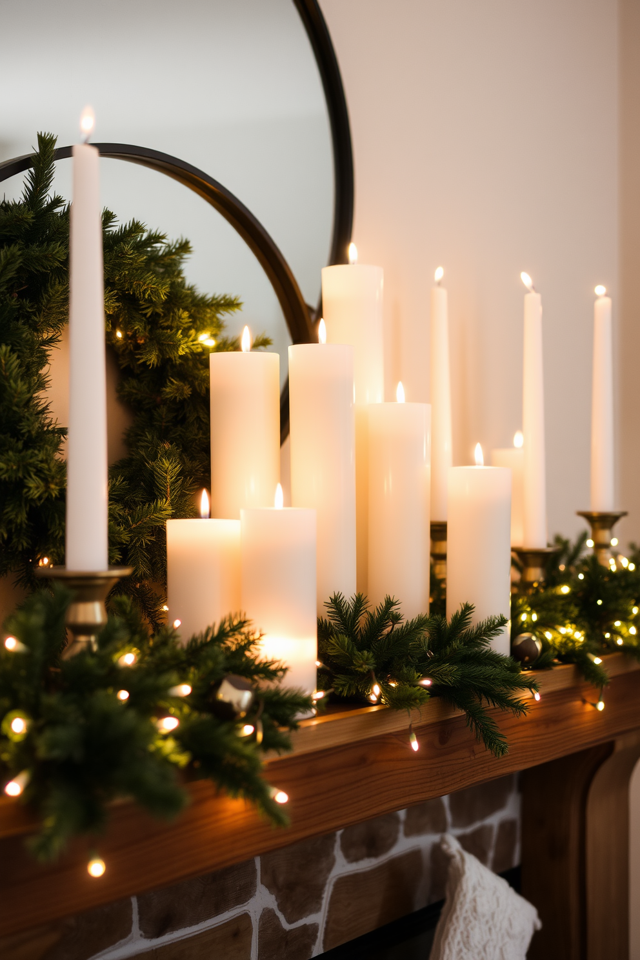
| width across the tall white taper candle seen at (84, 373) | 0.8 in |
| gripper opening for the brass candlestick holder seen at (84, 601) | 1.9 in |
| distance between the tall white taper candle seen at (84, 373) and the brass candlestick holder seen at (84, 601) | 5.2 in |
